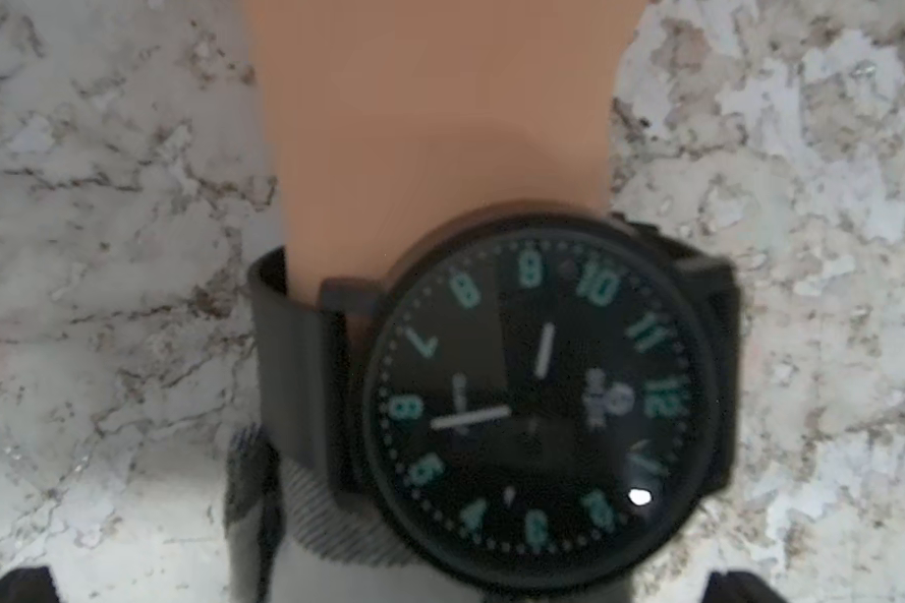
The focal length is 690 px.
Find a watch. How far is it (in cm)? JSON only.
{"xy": [544, 399], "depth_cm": 8.3}
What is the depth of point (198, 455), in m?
0.132
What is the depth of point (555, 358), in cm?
8.3
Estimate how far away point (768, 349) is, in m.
0.137
